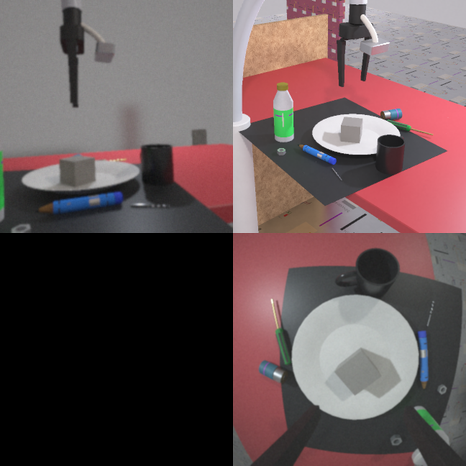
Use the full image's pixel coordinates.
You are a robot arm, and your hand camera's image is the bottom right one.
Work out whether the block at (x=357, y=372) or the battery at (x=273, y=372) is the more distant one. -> the battery
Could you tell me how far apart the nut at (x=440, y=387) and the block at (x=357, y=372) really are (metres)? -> 0.204 m
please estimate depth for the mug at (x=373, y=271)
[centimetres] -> 24.8 cm
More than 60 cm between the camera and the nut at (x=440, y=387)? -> no
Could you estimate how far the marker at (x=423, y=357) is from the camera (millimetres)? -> 251 mm
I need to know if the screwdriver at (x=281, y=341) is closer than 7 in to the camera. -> no
